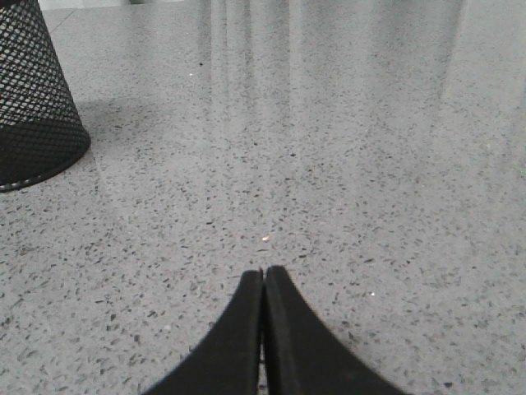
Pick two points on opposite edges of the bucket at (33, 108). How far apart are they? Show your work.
Physical size ≈ 8.6 cm
Opposite edges: (45, 23), (45, 180)
Size in pixels = 180 - 23 = 157 px
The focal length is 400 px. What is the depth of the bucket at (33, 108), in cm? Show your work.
Distance from the camera = focal length * physical size / size in pixels = 400 * 8.6 / 157 = 21.9 cm
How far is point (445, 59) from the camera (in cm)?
35.0
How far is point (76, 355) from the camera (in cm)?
14.5
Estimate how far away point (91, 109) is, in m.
0.308
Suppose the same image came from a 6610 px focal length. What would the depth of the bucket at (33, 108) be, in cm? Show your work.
Distance from the camera = focal length * physical size / size in pixels = 6610 * 8.6 / 157 = 362.1 cm
